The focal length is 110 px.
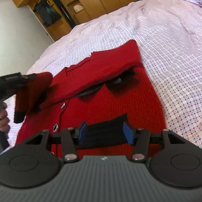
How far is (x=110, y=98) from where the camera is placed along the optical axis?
0.748 feet

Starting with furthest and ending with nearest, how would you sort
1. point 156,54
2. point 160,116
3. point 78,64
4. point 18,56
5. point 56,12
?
point 56,12
point 18,56
point 78,64
point 156,54
point 160,116

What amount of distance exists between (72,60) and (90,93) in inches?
12.70

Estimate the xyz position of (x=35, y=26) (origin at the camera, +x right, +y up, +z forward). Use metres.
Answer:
(-1.805, 1.967, 2.213)

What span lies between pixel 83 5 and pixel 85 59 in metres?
2.433

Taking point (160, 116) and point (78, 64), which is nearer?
point (160, 116)

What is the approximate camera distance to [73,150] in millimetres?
65

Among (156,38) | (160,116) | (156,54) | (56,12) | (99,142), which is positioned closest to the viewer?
(160,116)

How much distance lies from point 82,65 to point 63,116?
224 millimetres

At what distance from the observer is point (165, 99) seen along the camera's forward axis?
0.533 ft

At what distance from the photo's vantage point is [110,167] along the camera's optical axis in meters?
0.049

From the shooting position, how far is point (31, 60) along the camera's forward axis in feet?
6.698

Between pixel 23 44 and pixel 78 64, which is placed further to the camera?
pixel 23 44

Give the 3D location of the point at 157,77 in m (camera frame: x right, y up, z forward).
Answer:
(0.111, 0.044, 0.200)

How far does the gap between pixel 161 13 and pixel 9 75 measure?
68.9cm

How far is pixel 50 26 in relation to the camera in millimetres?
2460

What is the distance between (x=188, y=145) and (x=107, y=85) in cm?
21.3

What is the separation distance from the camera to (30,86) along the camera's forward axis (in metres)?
0.269

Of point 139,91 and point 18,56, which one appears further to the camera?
point 18,56

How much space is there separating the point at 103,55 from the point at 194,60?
11.51 inches

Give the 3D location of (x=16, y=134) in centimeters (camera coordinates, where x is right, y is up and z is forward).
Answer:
(-34.1, -13.9, 35.7)

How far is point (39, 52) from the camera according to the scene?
228.4 cm

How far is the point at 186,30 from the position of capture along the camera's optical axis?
0.830 ft
